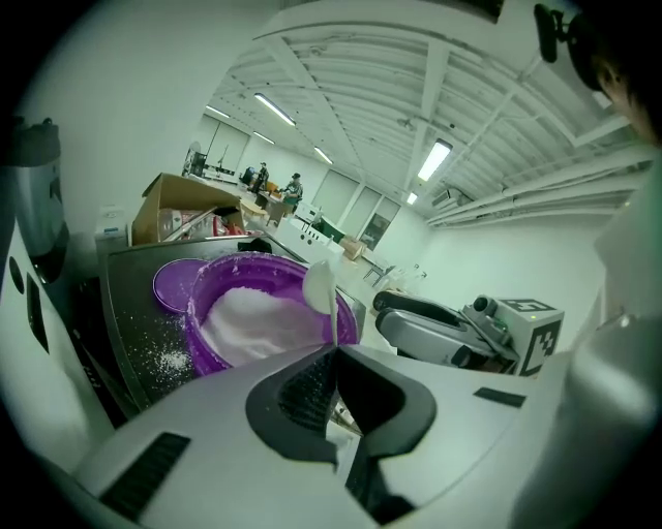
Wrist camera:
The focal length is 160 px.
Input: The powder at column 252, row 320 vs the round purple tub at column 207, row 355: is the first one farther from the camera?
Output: Yep
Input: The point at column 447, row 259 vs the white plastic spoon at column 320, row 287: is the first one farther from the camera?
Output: Yep
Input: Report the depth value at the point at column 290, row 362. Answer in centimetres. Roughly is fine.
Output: Around 8 cm
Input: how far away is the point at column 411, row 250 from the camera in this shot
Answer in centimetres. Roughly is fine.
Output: Around 480 cm
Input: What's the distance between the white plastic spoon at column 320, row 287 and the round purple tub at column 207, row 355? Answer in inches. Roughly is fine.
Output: Around 4 in
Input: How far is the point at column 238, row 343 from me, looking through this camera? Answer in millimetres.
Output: Around 144 mm
